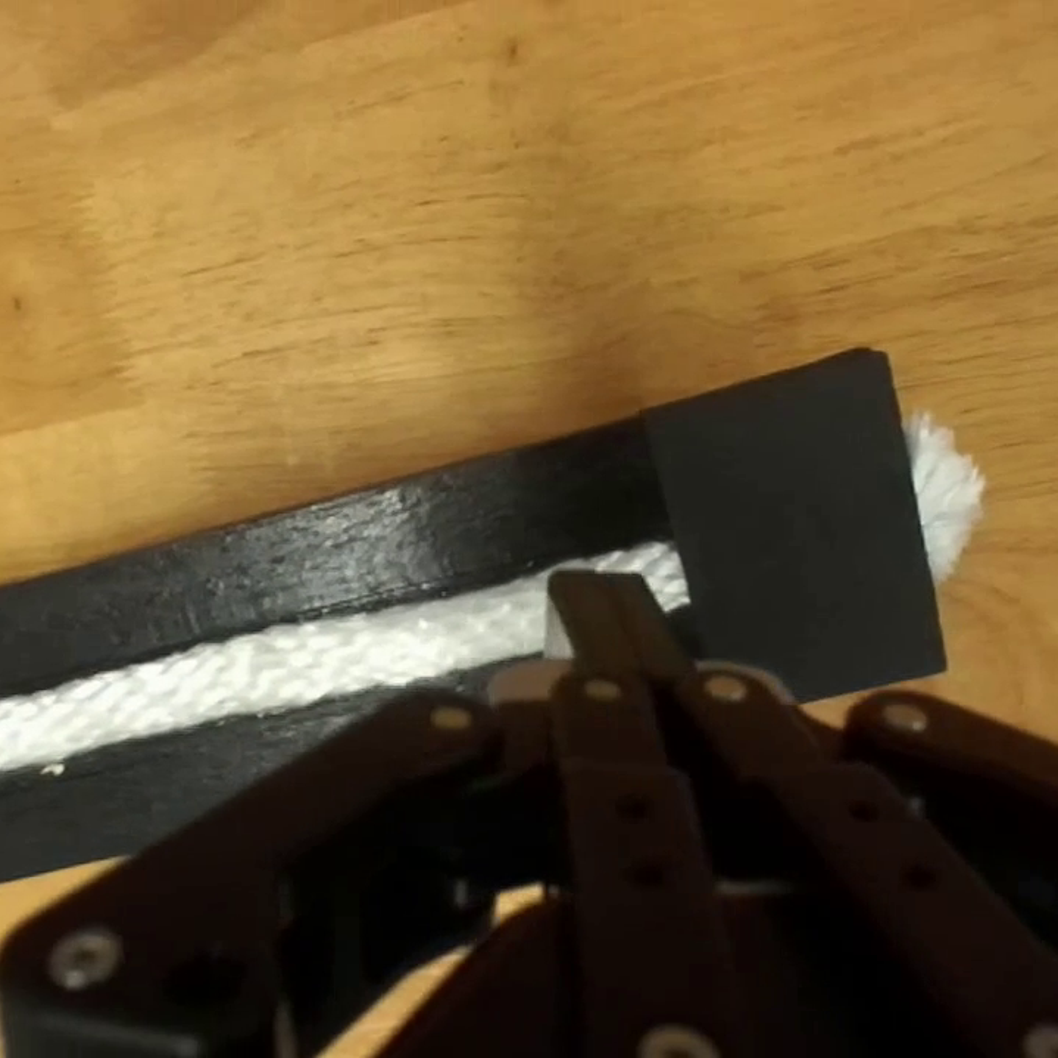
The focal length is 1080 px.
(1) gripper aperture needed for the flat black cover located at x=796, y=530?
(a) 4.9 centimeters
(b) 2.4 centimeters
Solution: (a) 4.9 centimeters
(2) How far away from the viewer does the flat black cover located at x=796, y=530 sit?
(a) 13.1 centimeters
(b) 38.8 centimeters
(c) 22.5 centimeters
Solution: (c) 22.5 centimeters
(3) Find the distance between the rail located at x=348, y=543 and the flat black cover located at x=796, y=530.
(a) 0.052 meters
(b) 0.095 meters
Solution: (b) 0.095 meters
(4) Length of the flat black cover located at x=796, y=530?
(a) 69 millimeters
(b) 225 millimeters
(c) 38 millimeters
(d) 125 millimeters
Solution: (a) 69 millimeters
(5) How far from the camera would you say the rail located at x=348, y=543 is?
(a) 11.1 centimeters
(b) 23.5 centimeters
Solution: (b) 23.5 centimeters
